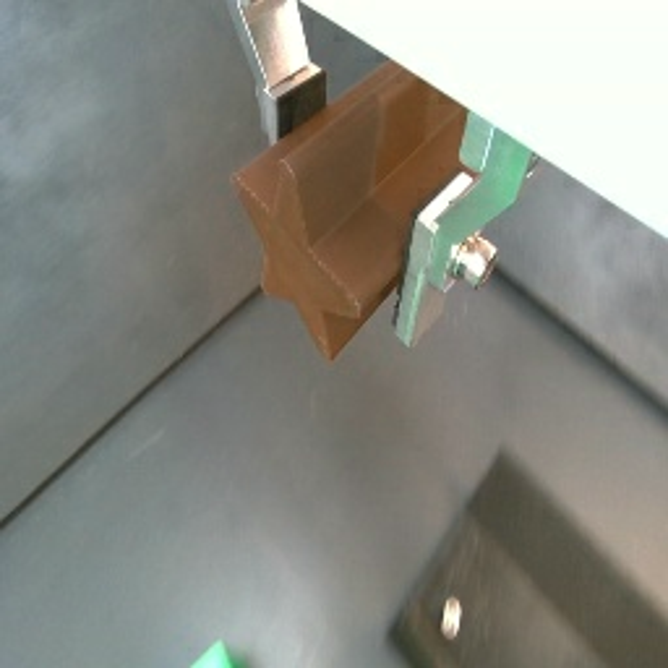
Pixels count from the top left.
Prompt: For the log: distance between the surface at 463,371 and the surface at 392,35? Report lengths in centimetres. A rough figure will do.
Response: Approx. 26 centimetres.

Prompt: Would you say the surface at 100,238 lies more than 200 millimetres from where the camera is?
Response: Yes.

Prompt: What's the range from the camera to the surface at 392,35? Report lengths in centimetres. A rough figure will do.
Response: Approx. 8 centimetres.

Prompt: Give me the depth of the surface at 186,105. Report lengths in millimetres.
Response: Approx. 307 millimetres.

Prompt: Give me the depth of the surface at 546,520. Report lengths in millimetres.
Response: Approx. 236 millimetres.

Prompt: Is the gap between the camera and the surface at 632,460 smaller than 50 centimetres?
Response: Yes.

